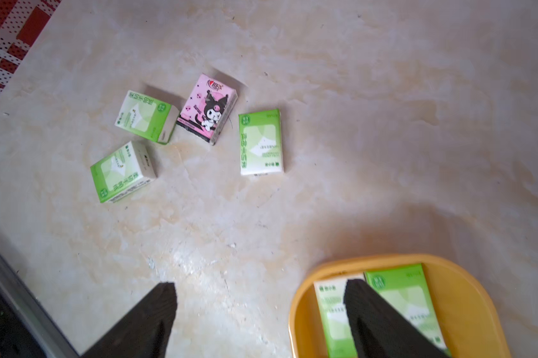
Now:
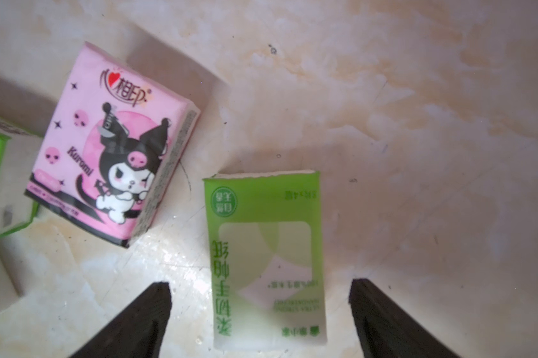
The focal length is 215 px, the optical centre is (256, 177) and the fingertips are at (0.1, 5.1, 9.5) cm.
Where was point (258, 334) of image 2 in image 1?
[256, 166]
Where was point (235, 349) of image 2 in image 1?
[247, 173]
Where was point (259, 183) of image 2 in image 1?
[258, 113]
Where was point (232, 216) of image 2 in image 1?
[248, 124]
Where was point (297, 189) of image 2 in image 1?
[271, 114]
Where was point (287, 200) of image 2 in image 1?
[267, 117]
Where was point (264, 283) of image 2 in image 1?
[258, 146]
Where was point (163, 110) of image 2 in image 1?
[226, 92]
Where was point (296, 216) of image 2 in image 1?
[270, 122]
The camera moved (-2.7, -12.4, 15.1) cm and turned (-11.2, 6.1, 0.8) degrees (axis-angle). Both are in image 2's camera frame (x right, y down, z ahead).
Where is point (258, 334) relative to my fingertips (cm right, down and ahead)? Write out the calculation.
Same point in image 1: (256, 166)
Lens distortion: small
Without the rotation = (256, 166) rotated by (11.2, -6.1, -0.8) degrees = (232, 123)
Disparity in y = 123 - 334 = -211 px
Pixels from centre = 123 - 177 = -54 px
Depth = (focal length * move down - pixels from centre * move ahead) / disparity = (215 * (-12.4) - (-54) * 15.1) / (-211) = (-2666 - (-815.4)) / (-211) = -1850.6 / (-211) = 8.8 cm
Right of the camera: about 0.1 cm
Down from the camera: about 6.1 cm
From the fingertips = (right, down, depth) - fingertips = (0.1, 6.1, 8.8) - (0.1, 5.1, 9.5) = (0.0, 1.0, -0.7) cm
Between the fingers? yes
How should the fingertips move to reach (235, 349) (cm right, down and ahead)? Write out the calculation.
Same point in image 1: (247, 173)
Lens distortion: small
Without the rotation = (247, 173) rotated by (11.2, -6.1, -0.8) degrees = (223, 130)
Disparity in y = 130 - 349 = -219 px
Pixels from centre = 130 - 177 = -47 px
Depth = (focal length * move down - pixels from centre * move ahead) / disparity = (215 * (-12.4) - (-47) * 15.1) / (-219) = (-2666 - (-709.7)) / (-219) = -1956.3 / (-219) = 8.9 cm
Right of the camera: about -0.9 cm
Down from the camera: about 6.7 cm
From the fingertips = (right, down, depth) - fingertips = (-0.9, 6.7, 8.9) - (0.1, 5.1, 9.5) = (-1.0, 1.6, -0.6) cm
Between the fingers? maybe
